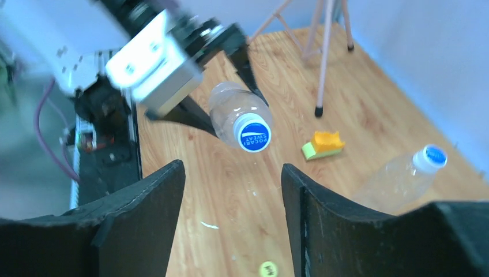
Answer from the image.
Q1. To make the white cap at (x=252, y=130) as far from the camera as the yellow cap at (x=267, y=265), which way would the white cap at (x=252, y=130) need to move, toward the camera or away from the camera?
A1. away from the camera

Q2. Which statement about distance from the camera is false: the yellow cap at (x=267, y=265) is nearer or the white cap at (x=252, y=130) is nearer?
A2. the yellow cap is nearer

